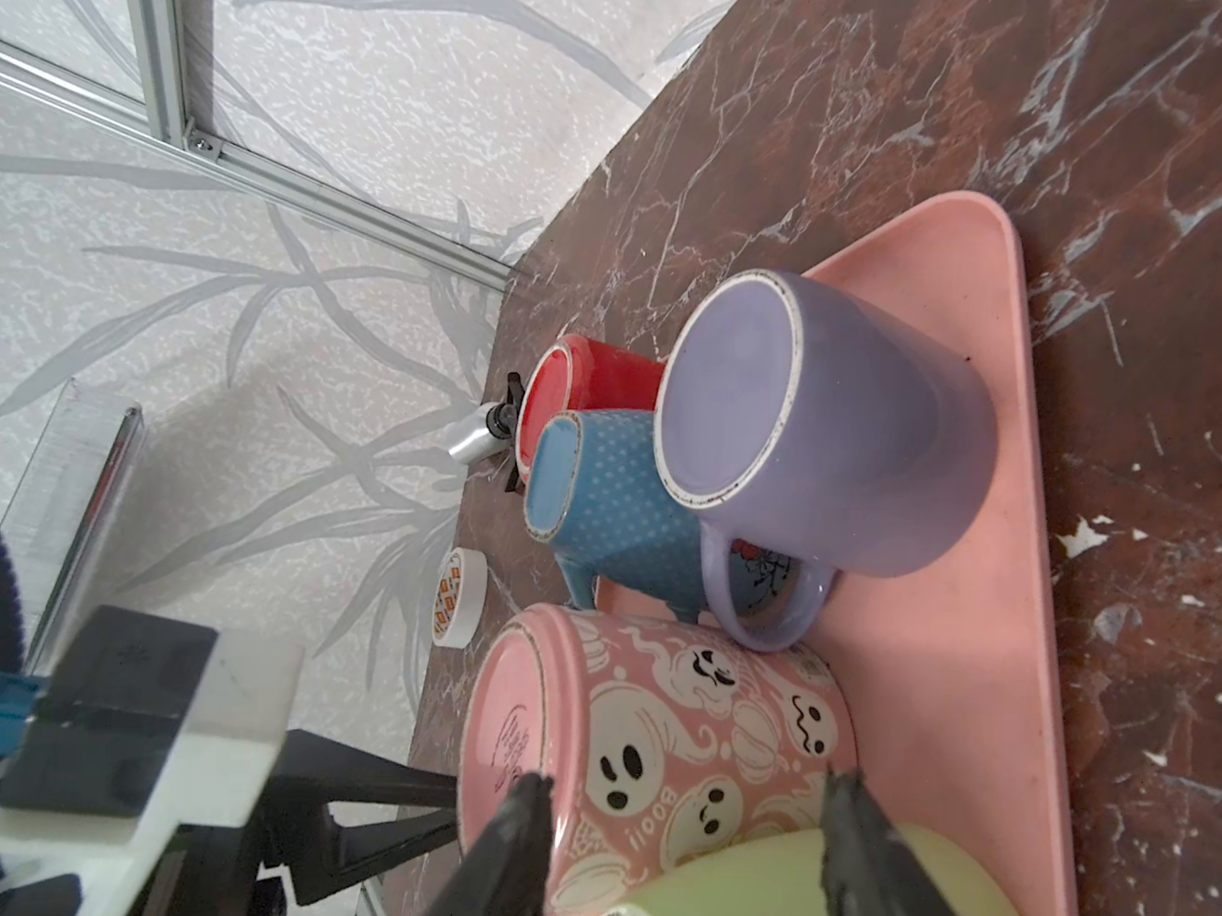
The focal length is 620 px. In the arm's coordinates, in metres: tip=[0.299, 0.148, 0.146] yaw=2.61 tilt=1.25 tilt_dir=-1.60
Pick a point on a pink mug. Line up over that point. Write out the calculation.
Pink mug: at (658, 751)
Going straight down, the gripper lands at: (1101, 806)
Offset right in the image ≈ -0.076 m
Offset up in the image ≈ 0.015 m
Image right, in the arm's axes = (cos(yaw), sin(yaw)) = (cos(2.61), sin(2.61)) = (-0.862, 0.507)
Image up, in the arm's axes = (-sin(yaw), cos(yaw)) = (-0.507, -0.862)
Move = offset right × image right + offset up × image up = -0.076 × (-0.862, 0.507) + 0.015 × (-0.507, -0.862) = (0.058, -0.051) m
Goal = tip + move = (0.299, 0.148) + (0.058, -0.051) = (0.357, 0.097) m
Distance to move = √(0.058² + (-0.051)²) = 0.077 m
Lined up to begin with (within 0.02 m)? 0.077 ≥ 0.02, so no
